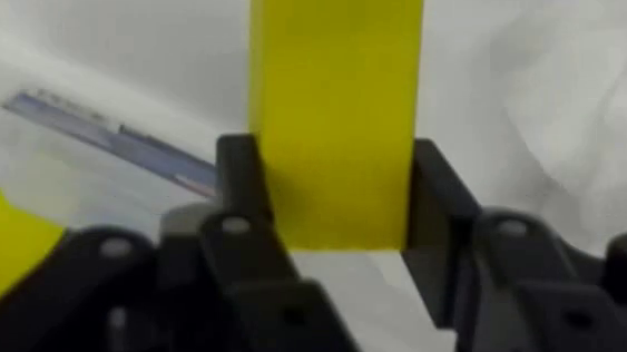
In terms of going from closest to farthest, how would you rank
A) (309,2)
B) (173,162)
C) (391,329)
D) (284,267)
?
(284,267), (309,2), (173,162), (391,329)

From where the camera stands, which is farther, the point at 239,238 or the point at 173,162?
the point at 173,162

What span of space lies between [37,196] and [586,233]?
17.7cm

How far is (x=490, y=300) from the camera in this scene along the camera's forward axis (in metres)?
0.12

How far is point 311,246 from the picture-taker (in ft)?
0.52

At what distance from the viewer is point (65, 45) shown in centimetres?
26.7

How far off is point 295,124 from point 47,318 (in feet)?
0.21

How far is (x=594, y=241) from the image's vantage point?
283mm

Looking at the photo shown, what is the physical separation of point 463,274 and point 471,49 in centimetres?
15.2

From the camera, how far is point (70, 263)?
11.3 cm

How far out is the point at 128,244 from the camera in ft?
0.39

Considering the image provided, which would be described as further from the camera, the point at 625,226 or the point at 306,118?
the point at 625,226

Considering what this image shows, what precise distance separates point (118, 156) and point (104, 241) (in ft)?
0.37

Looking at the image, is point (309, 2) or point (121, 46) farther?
point (121, 46)

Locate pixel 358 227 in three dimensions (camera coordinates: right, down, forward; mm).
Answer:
(8, 10, 159)

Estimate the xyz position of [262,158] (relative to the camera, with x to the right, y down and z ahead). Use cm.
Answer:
(-1.0, -0.3, 15.6)

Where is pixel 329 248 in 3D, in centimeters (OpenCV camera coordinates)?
(0.3, 1.4, 15.9)

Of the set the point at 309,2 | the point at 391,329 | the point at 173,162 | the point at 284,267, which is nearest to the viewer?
the point at 284,267

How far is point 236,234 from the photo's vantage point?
126mm

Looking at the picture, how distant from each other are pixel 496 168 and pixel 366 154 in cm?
15.0

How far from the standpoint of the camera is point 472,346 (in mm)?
135

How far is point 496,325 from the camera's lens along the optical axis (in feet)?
0.39

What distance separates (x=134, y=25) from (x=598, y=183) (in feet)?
0.50
